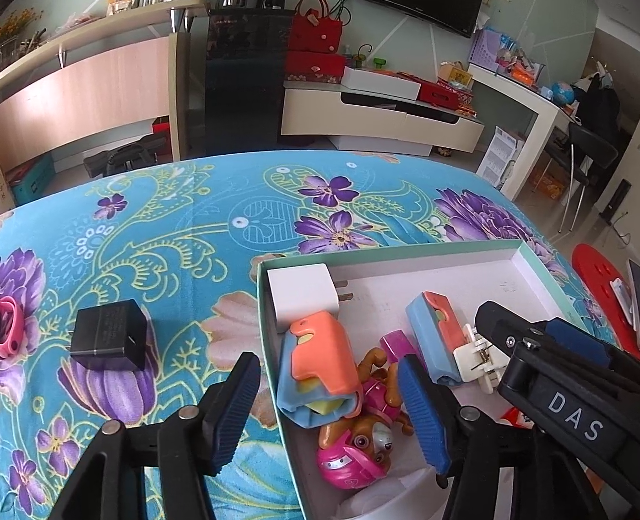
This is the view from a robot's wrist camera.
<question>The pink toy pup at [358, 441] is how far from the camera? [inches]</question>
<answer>4.3 inches.</answer>
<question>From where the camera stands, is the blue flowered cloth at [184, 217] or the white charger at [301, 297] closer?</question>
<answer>The white charger.</answer>
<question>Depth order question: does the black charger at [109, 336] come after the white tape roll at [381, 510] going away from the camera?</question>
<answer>Yes.</answer>
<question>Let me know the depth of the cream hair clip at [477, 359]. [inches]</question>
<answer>5.6 inches.</answer>
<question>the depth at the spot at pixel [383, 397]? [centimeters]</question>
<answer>13.3 centimeters.</answer>
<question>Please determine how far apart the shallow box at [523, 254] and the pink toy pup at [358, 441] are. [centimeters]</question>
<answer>28.1 centimeters.</answer>
